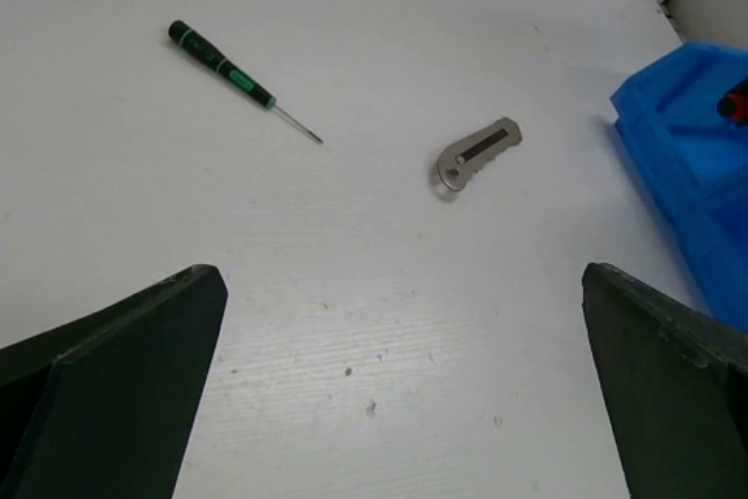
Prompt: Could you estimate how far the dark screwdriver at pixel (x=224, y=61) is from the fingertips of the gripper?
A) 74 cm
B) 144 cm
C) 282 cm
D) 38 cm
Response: D

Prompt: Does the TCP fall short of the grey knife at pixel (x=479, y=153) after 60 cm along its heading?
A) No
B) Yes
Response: A

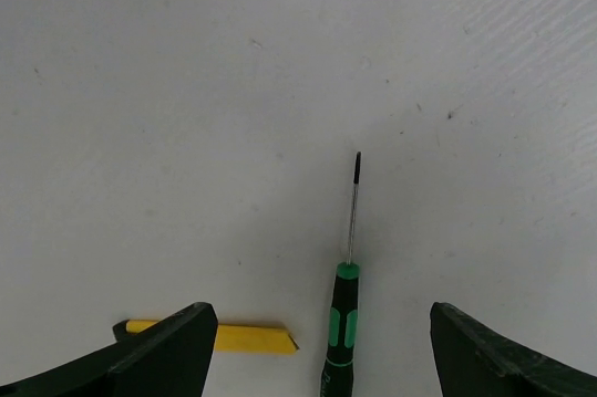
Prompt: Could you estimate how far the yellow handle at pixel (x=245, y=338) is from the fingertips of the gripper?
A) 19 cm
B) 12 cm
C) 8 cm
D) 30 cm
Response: C

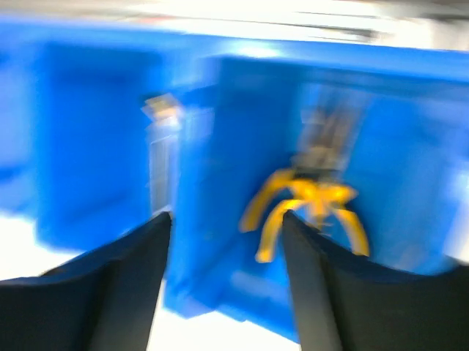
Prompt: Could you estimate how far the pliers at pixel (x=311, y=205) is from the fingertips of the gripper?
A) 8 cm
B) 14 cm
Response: B

